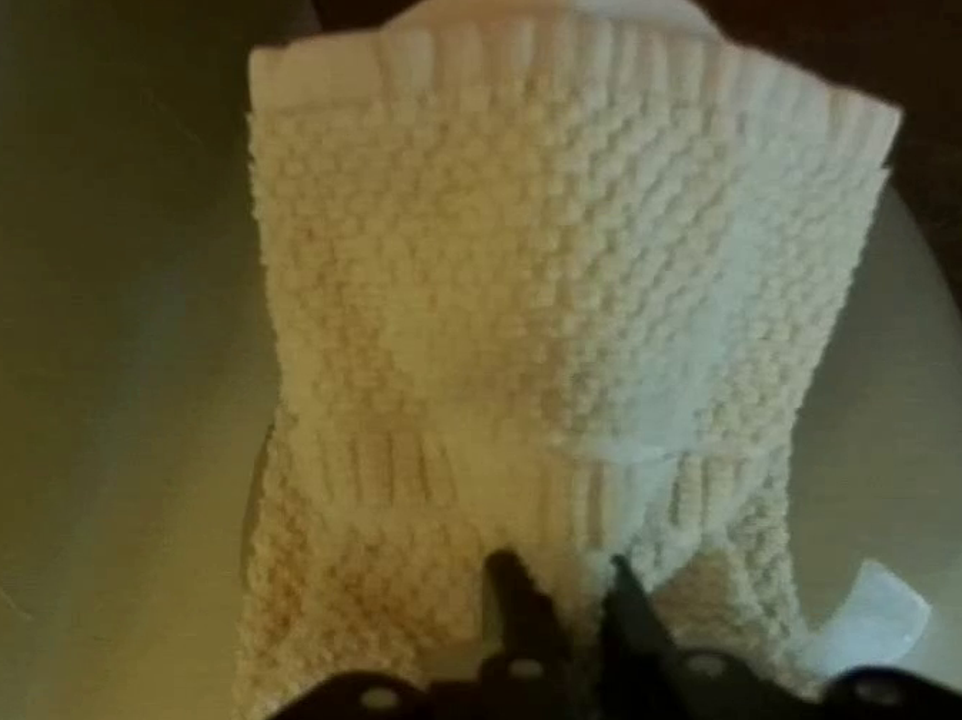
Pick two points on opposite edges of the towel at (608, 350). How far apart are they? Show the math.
Actual size ≈ 8.6 cm
Edges: (274, 346), (822, 354)
Apparent size = √((822 - 274)² + (354 - 346)²) = 548 px
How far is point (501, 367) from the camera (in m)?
0.153
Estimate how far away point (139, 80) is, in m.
0.567
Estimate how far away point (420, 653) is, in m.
0.167
